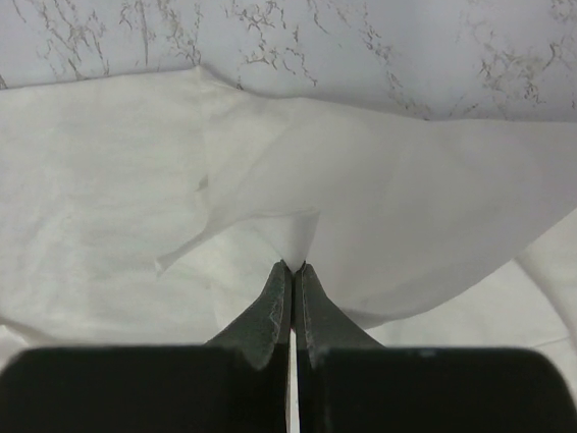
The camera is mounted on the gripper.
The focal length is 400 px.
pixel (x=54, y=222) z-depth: 13.9 in
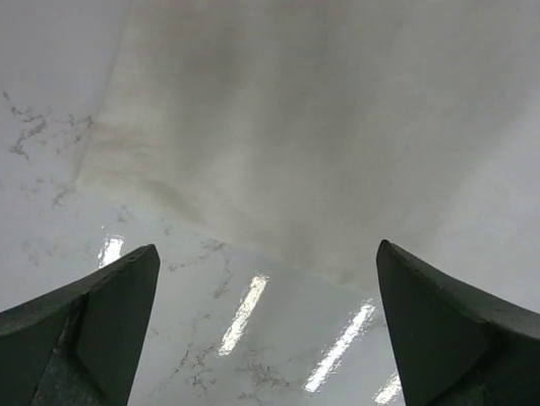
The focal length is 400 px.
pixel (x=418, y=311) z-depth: 4.3 in
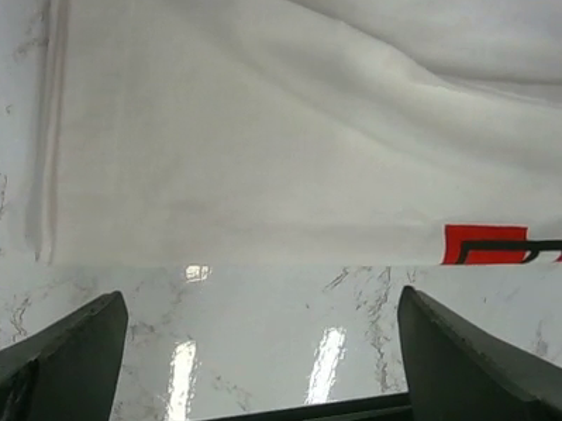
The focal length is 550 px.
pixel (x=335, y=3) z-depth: 10.1 in
